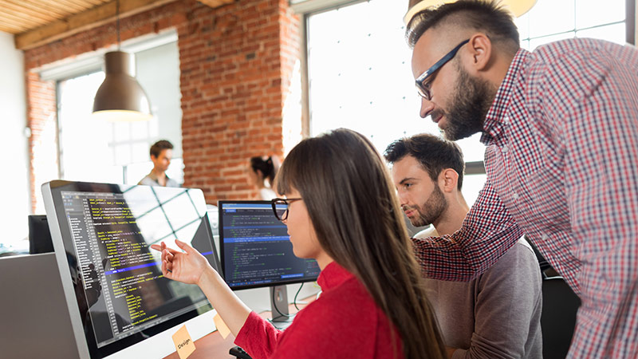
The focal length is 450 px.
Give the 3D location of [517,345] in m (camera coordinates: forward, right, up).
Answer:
(1.29, 0.57, -0.48)

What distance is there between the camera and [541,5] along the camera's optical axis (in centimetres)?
348

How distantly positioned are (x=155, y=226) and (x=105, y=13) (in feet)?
17.3

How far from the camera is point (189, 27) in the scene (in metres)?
4.87

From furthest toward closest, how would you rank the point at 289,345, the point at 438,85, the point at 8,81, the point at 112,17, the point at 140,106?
the point at 8,81 > the point at 112,17 > the point at 140,106 > the point at 438,85 > the point at 289,345

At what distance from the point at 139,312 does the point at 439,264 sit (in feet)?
2.67

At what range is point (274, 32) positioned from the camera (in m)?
4.27

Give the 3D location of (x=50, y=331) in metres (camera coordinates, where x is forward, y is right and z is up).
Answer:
(1.04, -0.62, -0.35)

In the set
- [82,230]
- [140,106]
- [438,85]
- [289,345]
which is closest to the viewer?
[289,345]

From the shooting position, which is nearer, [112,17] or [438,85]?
[438,85]

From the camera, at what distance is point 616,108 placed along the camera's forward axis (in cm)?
77

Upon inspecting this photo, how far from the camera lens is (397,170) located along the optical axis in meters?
1.82

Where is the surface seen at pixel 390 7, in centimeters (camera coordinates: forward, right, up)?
(409, 65, 157)

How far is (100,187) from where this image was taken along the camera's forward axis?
1.05 m

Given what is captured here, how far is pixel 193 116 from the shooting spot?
484 centimetres

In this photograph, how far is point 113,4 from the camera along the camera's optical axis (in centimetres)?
544

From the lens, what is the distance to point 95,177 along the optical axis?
6.25 metres

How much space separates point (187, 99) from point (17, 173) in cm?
337

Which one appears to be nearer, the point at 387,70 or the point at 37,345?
the point at 37,345

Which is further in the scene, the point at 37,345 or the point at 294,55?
the point at 294,55

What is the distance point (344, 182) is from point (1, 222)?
6925 mm

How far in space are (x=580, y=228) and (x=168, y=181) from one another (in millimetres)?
4287

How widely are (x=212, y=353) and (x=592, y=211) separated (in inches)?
40.6
